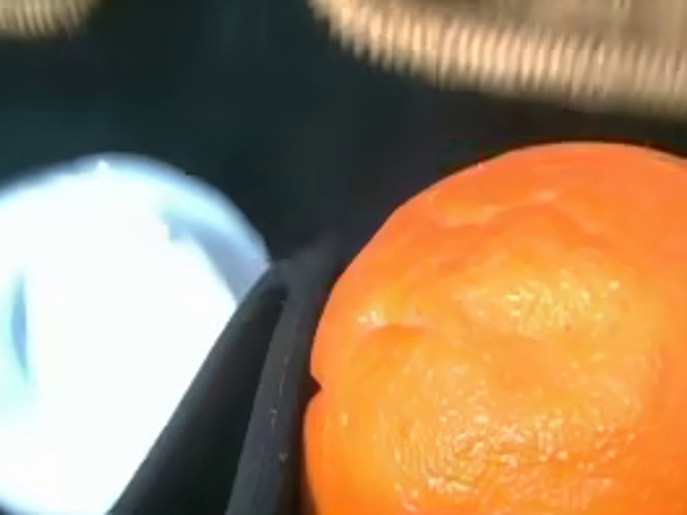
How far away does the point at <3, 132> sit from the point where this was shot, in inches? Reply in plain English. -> That's 11.7 inches.
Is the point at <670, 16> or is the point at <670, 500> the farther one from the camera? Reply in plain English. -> That's the point at <670, 16>.
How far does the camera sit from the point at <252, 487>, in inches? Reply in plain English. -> 3.3 inches.
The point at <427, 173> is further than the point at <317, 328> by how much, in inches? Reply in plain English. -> Depth difference is 6.2 inches.
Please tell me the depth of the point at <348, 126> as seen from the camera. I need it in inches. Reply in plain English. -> I'd say 10.3 inches.
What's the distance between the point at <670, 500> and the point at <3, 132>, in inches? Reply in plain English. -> I get 10.6 inches.
